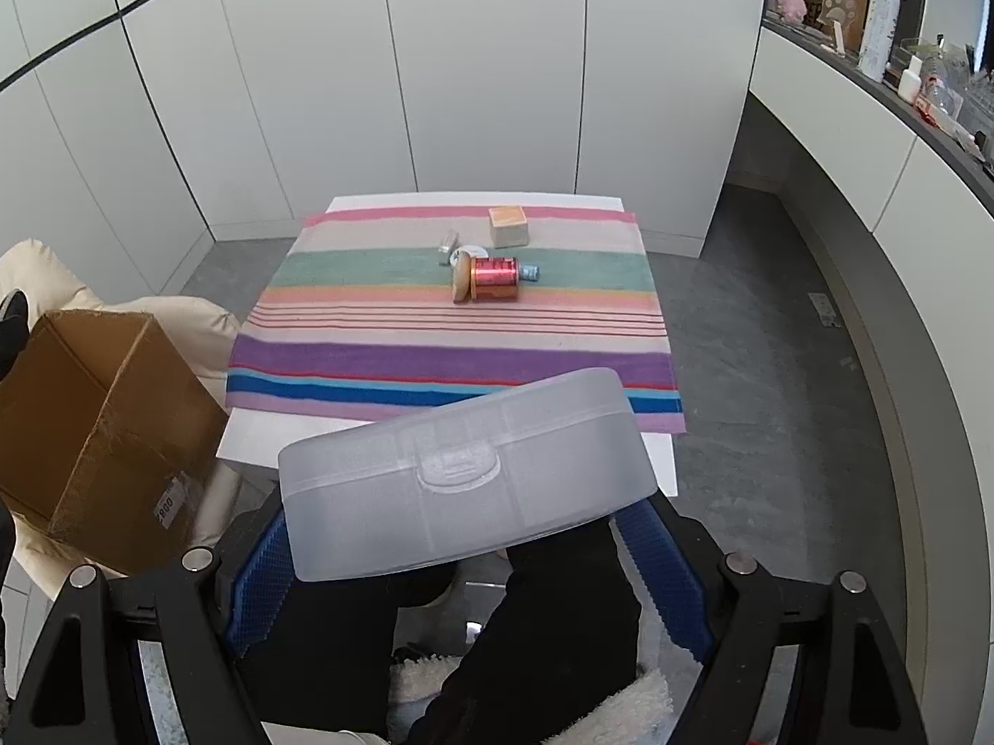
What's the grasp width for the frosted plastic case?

The frosted plastic case has a width of 0.031 metres.

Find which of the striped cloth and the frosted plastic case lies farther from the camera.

Of the striped cloth and the frosted plastic case, the more remote from the camera is the striped cloth.

